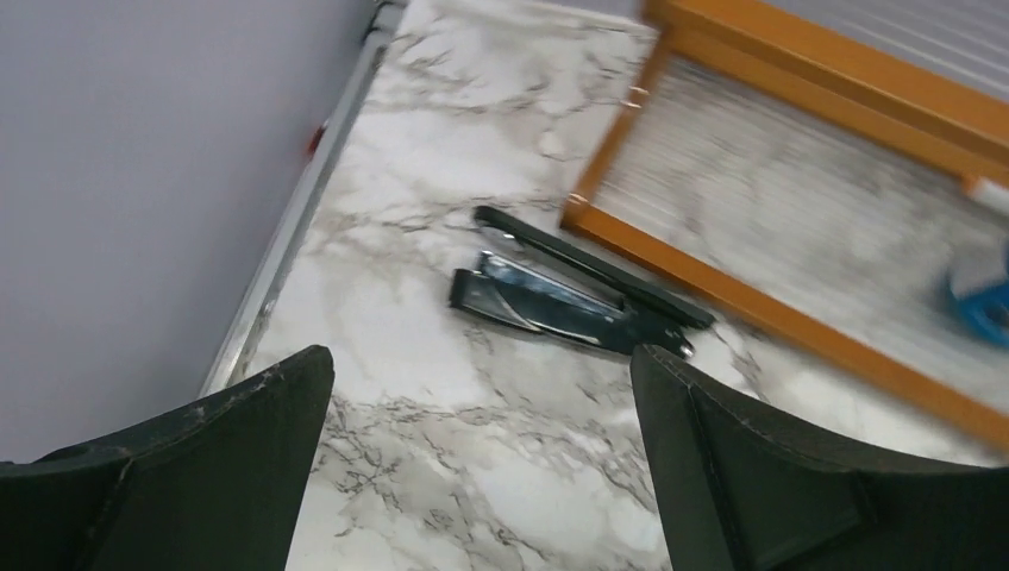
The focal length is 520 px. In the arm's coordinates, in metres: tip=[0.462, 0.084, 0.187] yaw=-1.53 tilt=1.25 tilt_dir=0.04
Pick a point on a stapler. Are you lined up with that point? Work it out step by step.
Stapler: at (502, 292)
Where the gripper would land if lowered straight down: (489, 428)
Error right in the picture ~ 0.008 m
Error up in the picture ~ 0.075 m
Picture right, in the arm's axes = (cos(yaw), sin(yaw)) = (cos(-1.53), sin(-1.53)) = (0.041, -0.999)
Picture up, in the arm's axes = (-sin(yaw), cos(yaw)) = (0.999, 0.041)
Move = error right * picture right + error up * picture up = 0.008 * (0.041, -0.999) + 0.075 * (0.999, 0.041) = (0.075, -0.005) m
New position = tip + move = (0.462, 0.084) + (0.075, -0.005) = (0.537, 0.079) m
Distance to move = sqrt(0.075**2 + (-0.005)**2) = 0.075 m
Lined up (within 0.02 m)? 0.075 >= 0.02, so no
